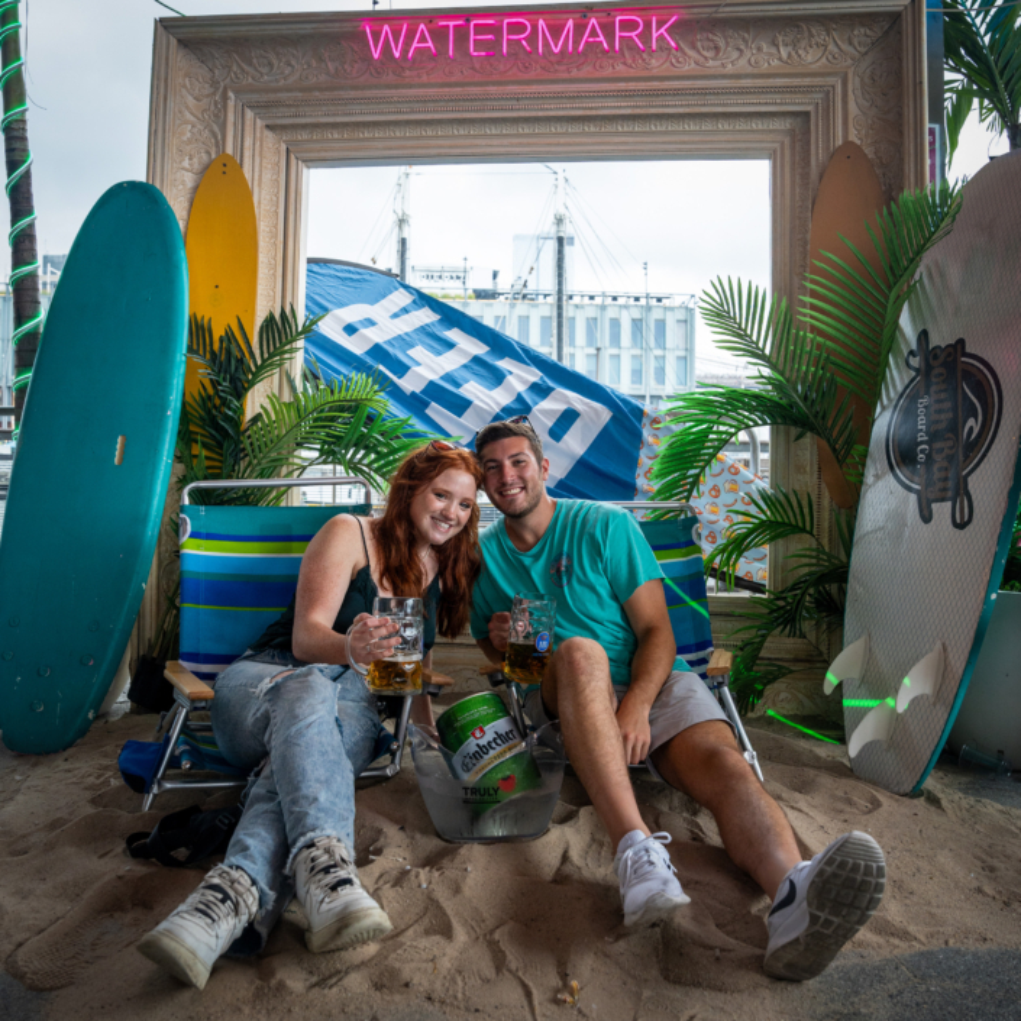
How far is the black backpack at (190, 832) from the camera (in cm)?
160.3
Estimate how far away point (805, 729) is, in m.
2.851
